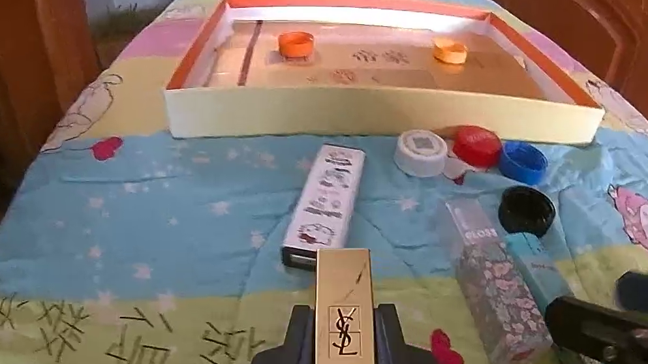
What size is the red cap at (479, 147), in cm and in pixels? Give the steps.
Actual size ≈ 2.9 cm
Edge pixels: (453, 141), (500, 152)
Size in the image = √((500 − 453)² + (152 − 141)²) = 48 px
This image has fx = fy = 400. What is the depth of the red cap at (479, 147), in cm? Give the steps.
Distance = focal length × actual size / size in the image = 400 × 2.9 / 48 = 24.2 cm
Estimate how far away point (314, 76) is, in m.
0.29
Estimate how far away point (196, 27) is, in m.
0.38
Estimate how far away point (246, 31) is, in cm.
35.8
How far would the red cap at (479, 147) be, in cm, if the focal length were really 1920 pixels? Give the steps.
Distance = focal length × actual size / size in the image = 1920 × 2.9 / 48 = 116.0 cm
